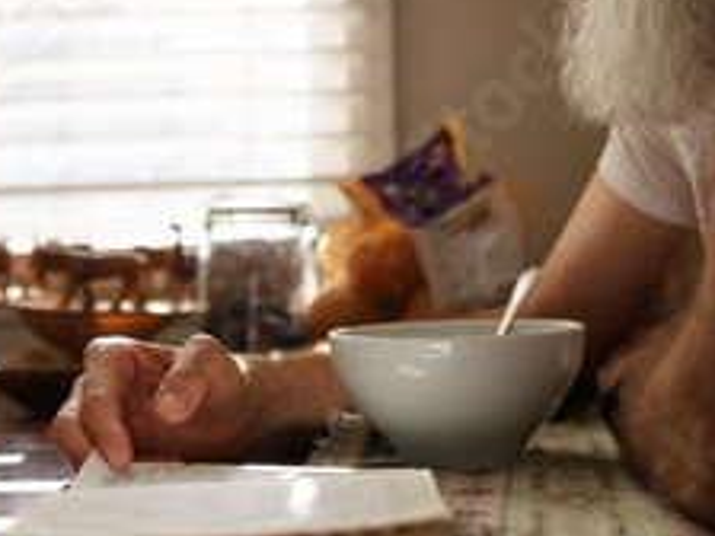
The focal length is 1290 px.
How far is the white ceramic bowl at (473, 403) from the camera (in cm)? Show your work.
Edges: (331, 361), (582, 361)
True size ≈ 16.0 cm
Size in pixels = 582 - 331 = 251 px
Depth = focal length × true size / size in pixels = 1290 × 16.0 / 251 = 82.2 cm
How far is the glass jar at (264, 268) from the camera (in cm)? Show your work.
Edges: (259, 202), (259, 352)
True size ≈ 16.6 cm
Size in pixels = 352 - 202 = 150 px
Depth = focal length × true size / size in pixels = 1290 × 16.6 / 150 = 142.8 cm
